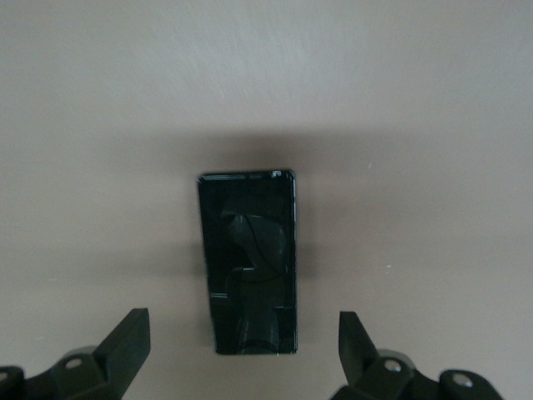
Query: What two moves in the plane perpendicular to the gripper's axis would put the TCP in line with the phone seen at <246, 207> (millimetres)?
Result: 4 millimetres to the left, 46 millimetres up
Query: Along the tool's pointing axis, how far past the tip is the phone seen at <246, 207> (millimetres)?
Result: 80 millimetres
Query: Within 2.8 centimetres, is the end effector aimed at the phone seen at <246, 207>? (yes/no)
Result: no
